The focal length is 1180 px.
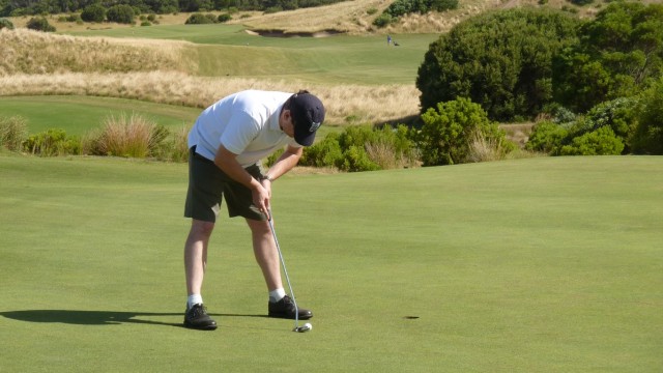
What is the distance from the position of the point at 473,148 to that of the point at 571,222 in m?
11.2

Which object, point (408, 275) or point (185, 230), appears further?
point (185, 230)

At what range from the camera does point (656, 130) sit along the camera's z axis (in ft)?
71.5

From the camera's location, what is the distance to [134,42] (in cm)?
7412

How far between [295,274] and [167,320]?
6.70 ft

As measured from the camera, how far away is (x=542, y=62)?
146ft

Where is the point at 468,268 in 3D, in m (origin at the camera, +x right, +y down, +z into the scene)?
(1.08, 0.65, 9.28)

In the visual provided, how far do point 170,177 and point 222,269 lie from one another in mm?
10365

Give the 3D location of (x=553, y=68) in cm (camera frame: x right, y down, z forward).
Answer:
(717, -380, 3809)

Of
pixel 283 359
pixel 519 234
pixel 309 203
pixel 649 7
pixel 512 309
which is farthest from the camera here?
pixel 649 7

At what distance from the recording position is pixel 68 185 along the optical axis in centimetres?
1702

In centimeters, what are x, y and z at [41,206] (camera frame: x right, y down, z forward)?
(-338, 24, 1377)

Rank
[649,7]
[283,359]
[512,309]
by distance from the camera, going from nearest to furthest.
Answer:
[283,359] < [512,309] < [649,7]

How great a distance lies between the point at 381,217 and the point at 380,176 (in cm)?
423

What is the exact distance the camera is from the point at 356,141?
24.4m

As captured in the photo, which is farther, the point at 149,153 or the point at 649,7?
the point at 649,7

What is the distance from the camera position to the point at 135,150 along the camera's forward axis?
2452 centimetres

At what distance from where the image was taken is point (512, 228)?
11.5 m

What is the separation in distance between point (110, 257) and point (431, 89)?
35385mm

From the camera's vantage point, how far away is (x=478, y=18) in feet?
158

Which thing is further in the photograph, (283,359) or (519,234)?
(519,234)

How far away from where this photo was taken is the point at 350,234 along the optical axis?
452 inches

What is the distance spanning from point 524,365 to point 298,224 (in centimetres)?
639
